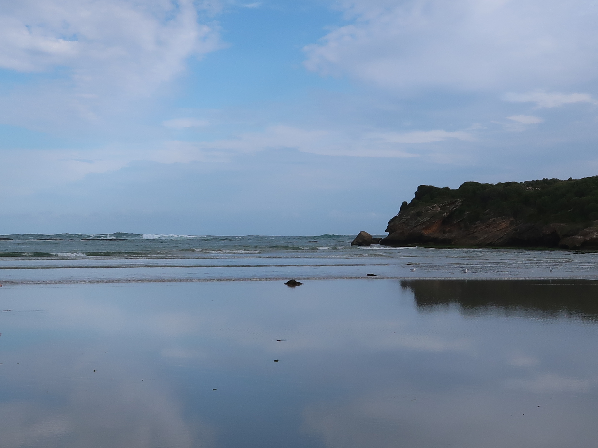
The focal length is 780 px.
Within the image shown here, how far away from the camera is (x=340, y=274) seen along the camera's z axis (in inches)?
1276

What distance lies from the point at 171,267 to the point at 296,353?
27262 mm

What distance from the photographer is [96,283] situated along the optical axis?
25.9 m

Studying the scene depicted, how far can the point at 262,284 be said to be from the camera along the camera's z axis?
2595cm

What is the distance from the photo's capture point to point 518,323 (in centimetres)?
1436

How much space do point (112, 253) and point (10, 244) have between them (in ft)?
94.4

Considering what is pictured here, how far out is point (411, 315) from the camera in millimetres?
16094

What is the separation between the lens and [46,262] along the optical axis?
4126 cm

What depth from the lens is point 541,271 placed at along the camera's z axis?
33.8m

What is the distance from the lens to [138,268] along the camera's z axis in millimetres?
36646

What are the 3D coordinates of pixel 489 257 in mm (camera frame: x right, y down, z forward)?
(13161, 2361, 52610)

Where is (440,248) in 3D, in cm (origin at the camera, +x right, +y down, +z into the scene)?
(1452, 253, 7818)

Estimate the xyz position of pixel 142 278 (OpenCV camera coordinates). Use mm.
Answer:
(-5574, 1997, 28684)

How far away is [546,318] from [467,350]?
175 inches

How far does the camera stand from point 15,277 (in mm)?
28679
